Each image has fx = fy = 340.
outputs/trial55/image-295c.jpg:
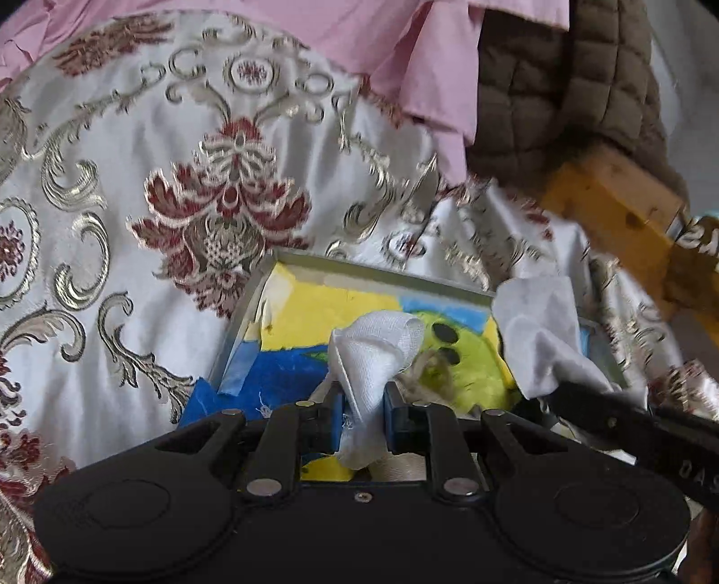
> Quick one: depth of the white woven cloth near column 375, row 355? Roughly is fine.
about 14 centimeters
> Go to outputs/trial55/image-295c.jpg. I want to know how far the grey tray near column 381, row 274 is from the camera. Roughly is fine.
about 29 centimeters
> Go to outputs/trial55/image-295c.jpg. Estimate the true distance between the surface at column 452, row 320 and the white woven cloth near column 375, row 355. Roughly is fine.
about 18 centimeters
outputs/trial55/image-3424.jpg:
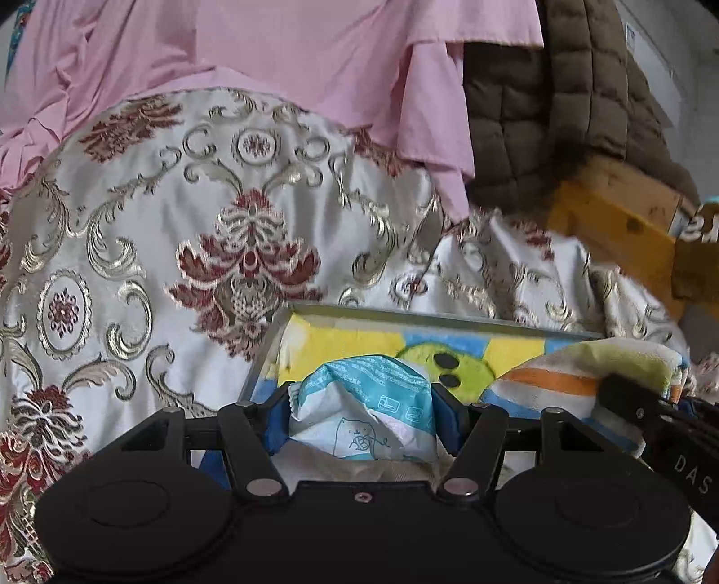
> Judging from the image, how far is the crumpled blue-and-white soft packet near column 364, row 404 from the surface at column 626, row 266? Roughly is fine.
about 50 centimeters
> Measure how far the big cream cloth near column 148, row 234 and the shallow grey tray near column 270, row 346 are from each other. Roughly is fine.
about 18 centimeters
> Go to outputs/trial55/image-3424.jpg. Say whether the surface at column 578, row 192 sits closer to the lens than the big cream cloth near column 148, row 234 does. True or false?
false
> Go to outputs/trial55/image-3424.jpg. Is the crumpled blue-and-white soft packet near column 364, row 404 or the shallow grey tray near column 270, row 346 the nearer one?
the crumpled blue-and-white soft packet
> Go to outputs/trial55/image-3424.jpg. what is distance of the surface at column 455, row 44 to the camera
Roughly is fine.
about 45 centimeters
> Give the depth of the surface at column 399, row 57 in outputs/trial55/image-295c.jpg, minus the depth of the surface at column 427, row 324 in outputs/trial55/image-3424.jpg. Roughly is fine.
16 centimeters
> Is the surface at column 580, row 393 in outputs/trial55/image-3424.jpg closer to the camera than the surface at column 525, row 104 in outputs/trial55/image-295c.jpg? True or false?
true
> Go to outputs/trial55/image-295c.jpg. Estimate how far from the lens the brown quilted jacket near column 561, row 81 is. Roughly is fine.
about 42 centimeters
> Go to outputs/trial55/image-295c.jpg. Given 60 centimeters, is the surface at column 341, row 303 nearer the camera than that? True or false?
true
